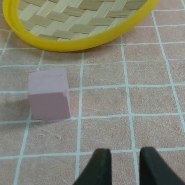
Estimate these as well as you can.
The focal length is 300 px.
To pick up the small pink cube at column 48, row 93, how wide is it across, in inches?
about 1.4 in
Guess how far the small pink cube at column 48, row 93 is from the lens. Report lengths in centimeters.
about 26.2 cm
